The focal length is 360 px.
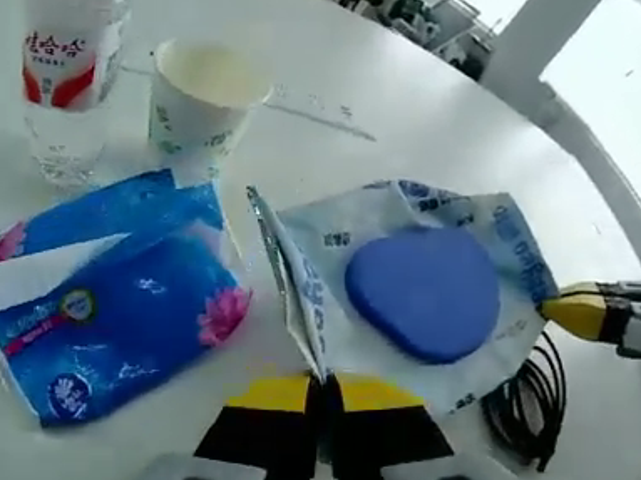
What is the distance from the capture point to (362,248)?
185mm

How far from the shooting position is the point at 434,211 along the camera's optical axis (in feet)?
0.716

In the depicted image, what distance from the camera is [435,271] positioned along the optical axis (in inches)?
7.71

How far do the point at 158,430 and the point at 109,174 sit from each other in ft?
0.541

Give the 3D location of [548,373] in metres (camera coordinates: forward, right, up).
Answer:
(0.285, 0.224, -0.142)

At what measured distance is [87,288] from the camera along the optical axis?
142mm

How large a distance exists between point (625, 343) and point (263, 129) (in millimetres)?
328

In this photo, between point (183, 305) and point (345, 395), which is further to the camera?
point (183, 305)

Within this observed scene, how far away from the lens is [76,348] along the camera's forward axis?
13.4 cm

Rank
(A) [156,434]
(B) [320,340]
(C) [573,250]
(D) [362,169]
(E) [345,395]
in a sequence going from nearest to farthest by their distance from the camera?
(E) [345,395] → (B) [320,340] → (A) [156,434] → (D) [362,169] → (C) [573,250]

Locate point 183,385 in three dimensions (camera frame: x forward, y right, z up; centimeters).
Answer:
(16.6, -7.2, -7.7)

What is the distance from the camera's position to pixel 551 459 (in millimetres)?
220

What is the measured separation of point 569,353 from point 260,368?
336mm

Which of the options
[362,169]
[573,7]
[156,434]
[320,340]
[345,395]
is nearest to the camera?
[345,395]

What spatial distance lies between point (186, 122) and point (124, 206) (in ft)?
0.198

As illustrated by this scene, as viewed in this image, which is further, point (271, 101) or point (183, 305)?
point (271, 101)

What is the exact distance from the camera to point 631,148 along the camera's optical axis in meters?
1.355

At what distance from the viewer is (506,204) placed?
0.713 feet

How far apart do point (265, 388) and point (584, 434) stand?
1.202ft

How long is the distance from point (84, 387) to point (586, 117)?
2.421 metres

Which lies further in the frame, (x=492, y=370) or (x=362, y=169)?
(x=362, y=169)

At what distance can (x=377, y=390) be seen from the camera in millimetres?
97

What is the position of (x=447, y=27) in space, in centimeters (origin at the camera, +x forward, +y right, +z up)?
(196.2, 84.8, 142.1)
